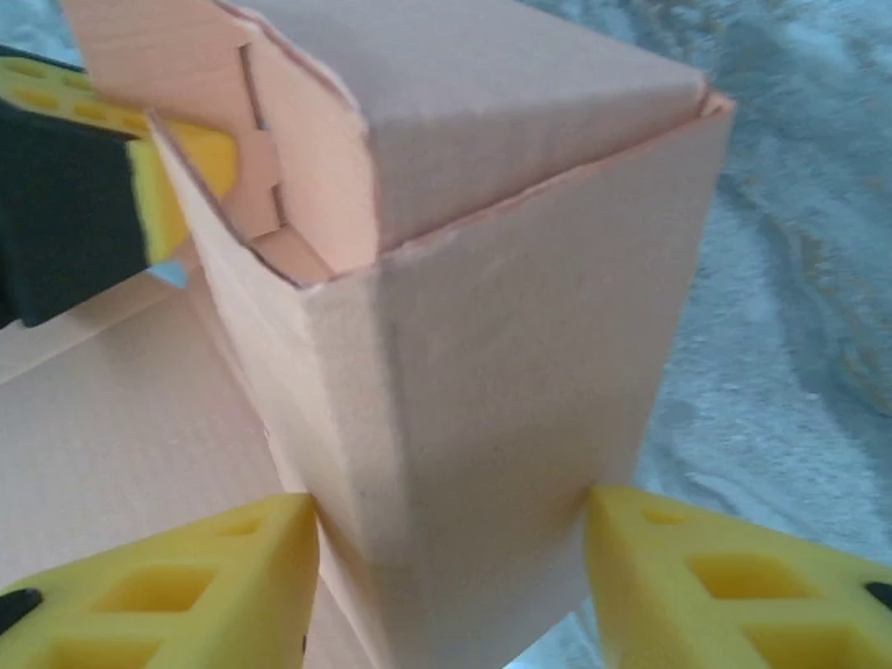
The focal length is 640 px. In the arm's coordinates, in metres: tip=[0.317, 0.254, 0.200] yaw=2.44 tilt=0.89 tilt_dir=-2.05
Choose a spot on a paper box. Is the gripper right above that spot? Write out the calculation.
Paper box: pixel (450, 250)
Going straight down, the gripper lands at: (450, 518)
Error right in the image ≈ 0.014 m
Error up in the image ≈ 0.018 m
Image right, in the arm's axes = (cos(yaw), sin(yaw)) = (cos(2.44), sin(2.44)) = (-0.764, 0.645)
Image up, in the arm's axes = (-sin(yaw), cos(yaw)) = (-0.645, -0.764)
Move = error right * image right + error up * image up = 0.014 * (-0.764, 0.645) + 0.018 * (-0.645, -0.764) = (-0.022, -0.005) m
New position = tip + move = (0.317, 0.254) + (-0.022, -0.005) = (0.295, 0.249) m
Distance to move = sqrt((-0.022)^2 + (-0.005)^2) = 0.023 m
Lined up (within 0.02 m)? 0.023 >= 0.02, so no
